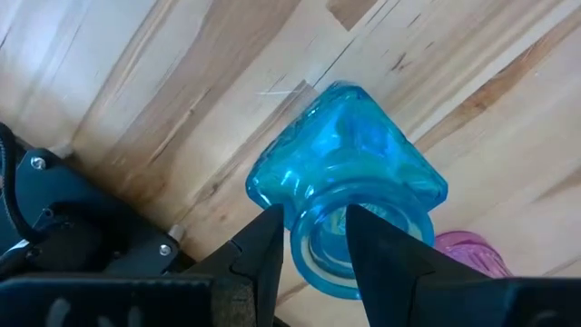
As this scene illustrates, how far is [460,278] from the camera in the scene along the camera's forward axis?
0.188 feet

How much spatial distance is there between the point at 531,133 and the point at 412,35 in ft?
0.37

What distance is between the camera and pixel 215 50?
192 mm

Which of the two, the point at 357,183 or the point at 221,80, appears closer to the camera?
the point at 357,183

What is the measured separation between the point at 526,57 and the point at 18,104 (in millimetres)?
352

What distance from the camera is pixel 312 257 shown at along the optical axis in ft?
0.38

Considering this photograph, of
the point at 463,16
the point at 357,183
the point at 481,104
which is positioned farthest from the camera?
the point at 481,104

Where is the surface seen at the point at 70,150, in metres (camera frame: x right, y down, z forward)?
(-0.172, -0.012, 0.225)

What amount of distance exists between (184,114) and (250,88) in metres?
0.05

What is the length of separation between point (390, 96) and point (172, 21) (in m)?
0.15

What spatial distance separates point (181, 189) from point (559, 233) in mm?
310

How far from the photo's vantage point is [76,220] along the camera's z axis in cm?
21.3

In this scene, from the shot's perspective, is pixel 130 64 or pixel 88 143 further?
pixel 88 143

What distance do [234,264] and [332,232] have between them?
6.0cm

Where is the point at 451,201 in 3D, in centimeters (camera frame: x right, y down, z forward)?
(12.5, 2.8, 23.0)

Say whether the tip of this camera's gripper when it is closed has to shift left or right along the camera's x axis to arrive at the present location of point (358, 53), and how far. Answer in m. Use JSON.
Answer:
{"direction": "right", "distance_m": 0.032}

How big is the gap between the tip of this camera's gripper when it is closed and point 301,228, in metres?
0.008

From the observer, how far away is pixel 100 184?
0.780 ft

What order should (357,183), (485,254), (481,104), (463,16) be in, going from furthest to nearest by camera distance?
(485,254), (481,104), (463,16), (357,183)

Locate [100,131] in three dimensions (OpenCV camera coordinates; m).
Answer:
(-0.144, -0.026, 0.219)

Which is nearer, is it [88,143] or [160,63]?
[160,63]

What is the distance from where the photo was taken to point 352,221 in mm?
95

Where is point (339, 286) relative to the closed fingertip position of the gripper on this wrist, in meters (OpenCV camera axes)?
(0.009, 0.030, 0.009)

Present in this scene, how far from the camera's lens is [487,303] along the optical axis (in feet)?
0.14

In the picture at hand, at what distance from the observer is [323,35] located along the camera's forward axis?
7.32 inches

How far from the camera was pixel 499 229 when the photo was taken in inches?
9.40

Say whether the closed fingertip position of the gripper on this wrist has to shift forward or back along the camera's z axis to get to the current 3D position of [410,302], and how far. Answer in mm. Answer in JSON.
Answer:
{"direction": "back", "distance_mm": 48}
